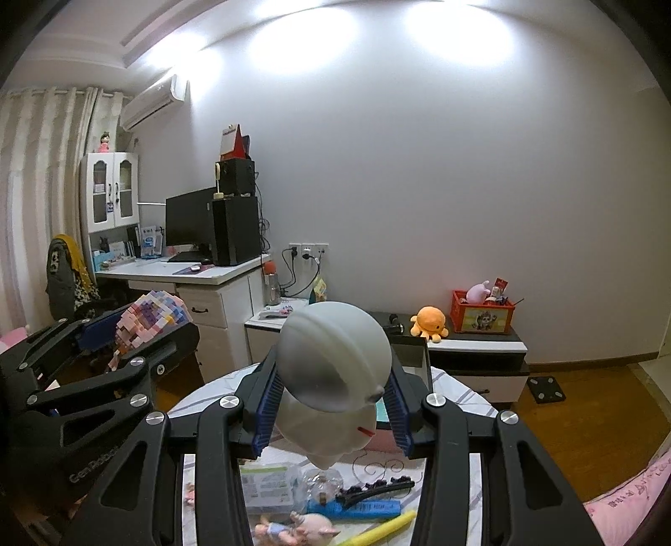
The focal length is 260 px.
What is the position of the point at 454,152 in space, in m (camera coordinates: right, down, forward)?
(0.657, -0.717, 1.121)

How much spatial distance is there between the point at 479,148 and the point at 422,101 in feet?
1.300

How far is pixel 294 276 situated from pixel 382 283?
1.730 ft

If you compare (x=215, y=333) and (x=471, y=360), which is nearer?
(x=471, y=360)

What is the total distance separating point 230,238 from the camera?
4.077ft

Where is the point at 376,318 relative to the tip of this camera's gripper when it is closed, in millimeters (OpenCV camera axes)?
(248, 127, 1253)

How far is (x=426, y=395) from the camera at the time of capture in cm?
7.5

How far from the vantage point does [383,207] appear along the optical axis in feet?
4.309

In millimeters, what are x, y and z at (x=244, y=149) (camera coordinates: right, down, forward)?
(-485, -783, 1253)

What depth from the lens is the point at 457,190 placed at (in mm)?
1179

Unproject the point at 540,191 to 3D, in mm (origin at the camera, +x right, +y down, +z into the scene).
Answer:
(1193, -547, 1026)

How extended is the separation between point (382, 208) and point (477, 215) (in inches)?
20.82

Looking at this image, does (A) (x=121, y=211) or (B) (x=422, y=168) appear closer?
(B) (x=422, y=168)

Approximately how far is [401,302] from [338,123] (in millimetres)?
1083

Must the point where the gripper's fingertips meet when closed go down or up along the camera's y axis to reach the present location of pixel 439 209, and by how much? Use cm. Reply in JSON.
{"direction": "up", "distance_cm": 45.0}

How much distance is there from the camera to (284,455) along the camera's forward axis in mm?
285

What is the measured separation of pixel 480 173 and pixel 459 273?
1.868 ft

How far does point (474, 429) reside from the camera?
6.1 cm

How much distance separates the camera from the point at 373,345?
8.3 cm

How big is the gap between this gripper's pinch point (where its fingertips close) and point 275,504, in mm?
191

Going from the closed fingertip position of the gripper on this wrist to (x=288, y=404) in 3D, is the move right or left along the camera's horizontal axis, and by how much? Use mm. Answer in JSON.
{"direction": "left", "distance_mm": 19}

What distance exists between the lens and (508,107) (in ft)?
3.040

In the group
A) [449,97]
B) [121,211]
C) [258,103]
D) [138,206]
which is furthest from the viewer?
[138,206]

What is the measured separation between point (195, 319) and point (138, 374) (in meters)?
1.286

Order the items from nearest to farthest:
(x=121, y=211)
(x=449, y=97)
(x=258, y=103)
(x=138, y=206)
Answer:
(x=449, y=97) → (x=258, y=103) → (x=121, y=211) → (x=138, y=206)

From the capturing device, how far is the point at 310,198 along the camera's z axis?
1.402 meters

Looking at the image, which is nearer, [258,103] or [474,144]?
[474,144]
